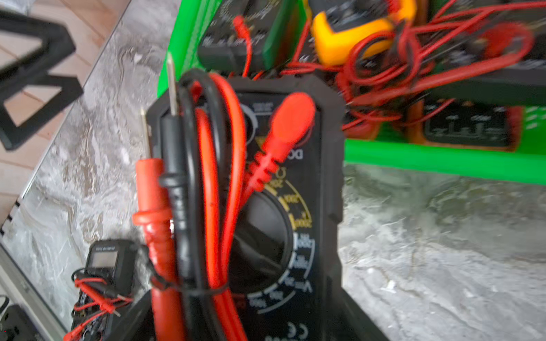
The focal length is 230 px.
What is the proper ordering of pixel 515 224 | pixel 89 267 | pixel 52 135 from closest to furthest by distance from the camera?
pixel 515 224
pixel 89 267
pixel 52 135

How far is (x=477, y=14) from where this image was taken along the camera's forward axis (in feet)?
0.574

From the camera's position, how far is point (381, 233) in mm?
254

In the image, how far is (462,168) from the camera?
0.547ft

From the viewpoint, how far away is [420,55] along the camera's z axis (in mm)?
164

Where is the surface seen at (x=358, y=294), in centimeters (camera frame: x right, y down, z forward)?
(8.4, 11.6, 24.5)

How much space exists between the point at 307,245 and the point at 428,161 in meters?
0.141

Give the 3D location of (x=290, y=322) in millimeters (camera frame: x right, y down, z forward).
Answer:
(5, 42, 70)

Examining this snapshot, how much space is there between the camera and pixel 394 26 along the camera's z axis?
0.167 m

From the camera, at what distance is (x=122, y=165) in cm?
35.2

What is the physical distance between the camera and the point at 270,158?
6.9 centimetres

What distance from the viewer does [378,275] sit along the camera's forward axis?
246mm

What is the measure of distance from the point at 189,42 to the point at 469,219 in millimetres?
327

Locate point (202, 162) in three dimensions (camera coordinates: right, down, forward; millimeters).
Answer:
(-19, -2, 61)

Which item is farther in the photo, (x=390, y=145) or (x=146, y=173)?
(x=390, y=145)

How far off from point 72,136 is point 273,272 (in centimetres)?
50.2

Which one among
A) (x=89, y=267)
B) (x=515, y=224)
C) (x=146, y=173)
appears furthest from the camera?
(x=89, y=267)

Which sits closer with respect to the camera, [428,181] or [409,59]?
[409,59]

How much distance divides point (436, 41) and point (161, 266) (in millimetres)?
207

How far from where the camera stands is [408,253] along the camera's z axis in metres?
0.245

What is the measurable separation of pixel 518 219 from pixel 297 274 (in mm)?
267

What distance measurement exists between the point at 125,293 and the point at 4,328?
0.245m

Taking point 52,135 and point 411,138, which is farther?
point 52,135
